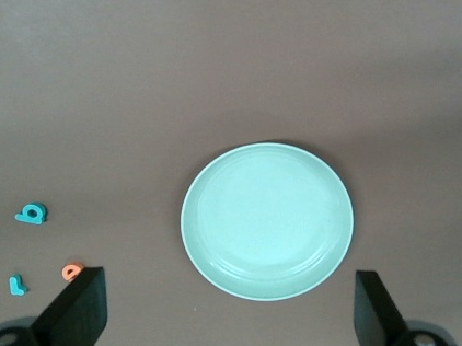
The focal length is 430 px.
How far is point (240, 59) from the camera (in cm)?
46.8
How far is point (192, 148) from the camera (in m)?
0.491
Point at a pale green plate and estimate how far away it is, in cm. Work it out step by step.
Pixel: (267, 221)
Endpoints: (182, 238), (351, 205)
Apparent size = sqrt((351 - 182)**2 + (238 - 205)**2) = 172 px
True size ~ 19.9 cm
Depth = focal length * true size / apparent size = 430 * 19.9 / 172 = 49.8 cm
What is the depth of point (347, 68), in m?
0.471
